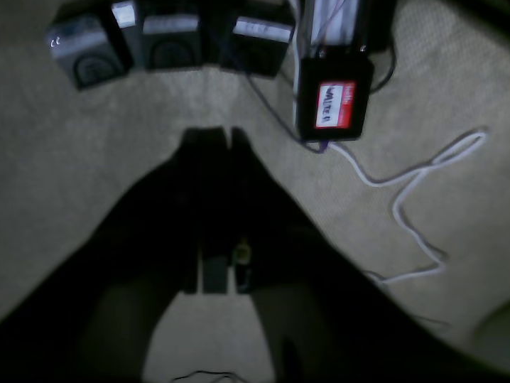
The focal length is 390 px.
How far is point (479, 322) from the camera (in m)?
1.040
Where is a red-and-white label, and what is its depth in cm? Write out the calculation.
Pixel: (335, 90)
Edge pixels: (333, 128), (337, 82)
Apparent span = √((337 − 333)² + (128 − 82)²) = 46 px
Actual span ≈ 6.9 cm
Depth = focal length × actual span / apparent span = 390 × 6.9 / 46 = 58.5 cm
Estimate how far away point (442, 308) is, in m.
1.009
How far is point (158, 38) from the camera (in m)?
0.572
